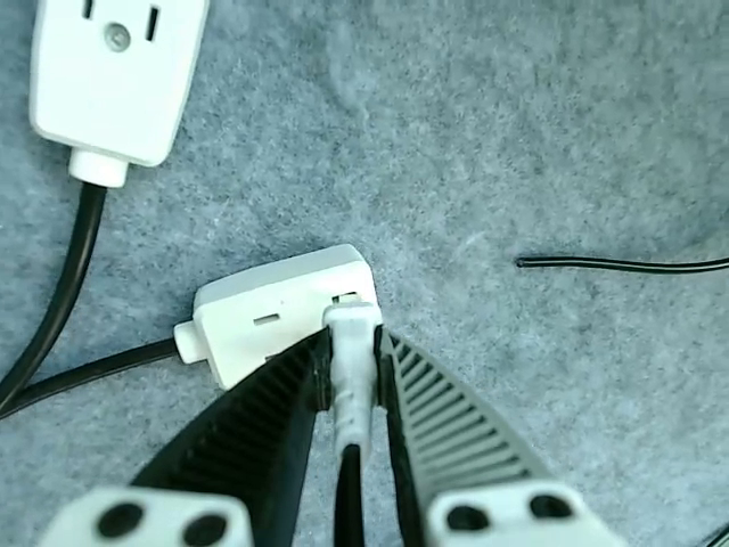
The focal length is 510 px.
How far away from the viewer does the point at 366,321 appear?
5.39 inches

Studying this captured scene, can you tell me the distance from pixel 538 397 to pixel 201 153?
194 mm

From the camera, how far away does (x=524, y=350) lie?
9.64 inches

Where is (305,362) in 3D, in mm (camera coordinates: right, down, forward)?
(-14, 21, 118)

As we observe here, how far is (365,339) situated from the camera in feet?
0.439

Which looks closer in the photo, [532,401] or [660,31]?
[660,31]

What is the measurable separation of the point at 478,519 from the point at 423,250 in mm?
145

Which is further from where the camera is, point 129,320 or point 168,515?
point 129,320

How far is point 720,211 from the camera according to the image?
0.234m

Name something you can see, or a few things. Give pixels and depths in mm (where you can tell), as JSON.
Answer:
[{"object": "white two-prong plug", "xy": [351, 393], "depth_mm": 124}, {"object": "grey felt bench", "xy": [547, 137], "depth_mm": 204}, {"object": "white rectangular outlet socket", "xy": [275, 309]}]

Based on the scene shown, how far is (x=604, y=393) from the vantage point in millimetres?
266

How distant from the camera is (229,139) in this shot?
18.2cm

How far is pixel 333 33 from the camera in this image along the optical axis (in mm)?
175

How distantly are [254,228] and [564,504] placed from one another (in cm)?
14.8

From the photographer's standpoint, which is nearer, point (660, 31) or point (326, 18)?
point (326, 18)

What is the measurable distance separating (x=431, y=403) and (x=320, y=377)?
0.096ft

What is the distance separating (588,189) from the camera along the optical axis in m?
0.217

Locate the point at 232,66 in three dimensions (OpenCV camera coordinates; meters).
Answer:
(-0.044, -0.069, 0.174)
